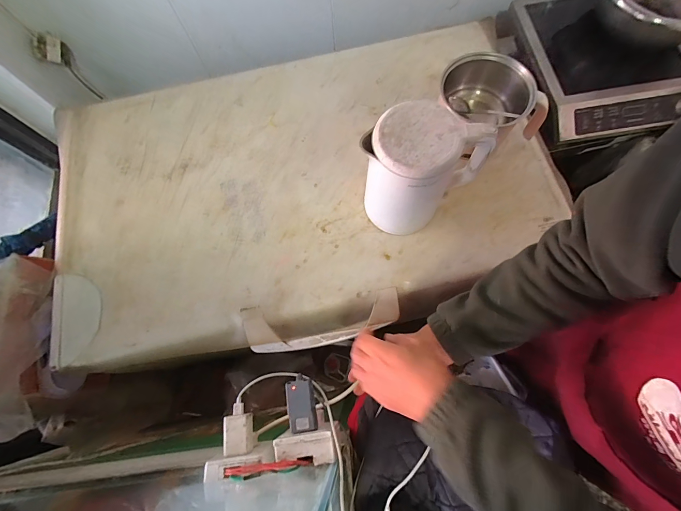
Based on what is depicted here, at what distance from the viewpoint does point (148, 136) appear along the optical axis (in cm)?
74.6

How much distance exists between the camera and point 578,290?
391mm

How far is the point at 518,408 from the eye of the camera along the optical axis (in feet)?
1.661

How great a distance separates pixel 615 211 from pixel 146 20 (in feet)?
3.570

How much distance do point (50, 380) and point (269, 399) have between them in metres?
0.481

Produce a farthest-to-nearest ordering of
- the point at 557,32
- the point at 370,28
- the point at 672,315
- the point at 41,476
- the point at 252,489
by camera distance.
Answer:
the point at 370,28 → the point at 557,32 → the point at 41,476 → the point at 252,489 → the point at 672,315

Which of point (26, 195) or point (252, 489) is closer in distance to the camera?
point (252, 489)

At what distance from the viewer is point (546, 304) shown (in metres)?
0.408

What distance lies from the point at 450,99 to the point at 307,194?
1.214 feet

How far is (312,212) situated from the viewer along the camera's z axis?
2.207ft

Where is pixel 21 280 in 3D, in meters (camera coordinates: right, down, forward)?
(-0.701, 0.055, 0.684)

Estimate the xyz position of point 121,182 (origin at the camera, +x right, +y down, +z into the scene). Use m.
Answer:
(-0.509, -0.169, 0.723)

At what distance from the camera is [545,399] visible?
576mm

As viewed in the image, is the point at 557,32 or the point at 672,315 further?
the point at 557,32

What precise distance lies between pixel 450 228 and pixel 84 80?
3.575 feet

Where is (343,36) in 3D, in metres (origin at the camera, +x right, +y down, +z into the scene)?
(0.011, -0.742, 1.052)

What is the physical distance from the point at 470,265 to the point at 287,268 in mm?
371

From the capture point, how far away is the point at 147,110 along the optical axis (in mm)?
771

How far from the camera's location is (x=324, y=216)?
67.4cm

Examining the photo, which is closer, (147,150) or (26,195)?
(147,150)

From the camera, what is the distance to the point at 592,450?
0.451 meters

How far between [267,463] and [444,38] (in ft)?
3.220

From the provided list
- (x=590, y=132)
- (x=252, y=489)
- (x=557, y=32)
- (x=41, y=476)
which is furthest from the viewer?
(x=557, y=32)
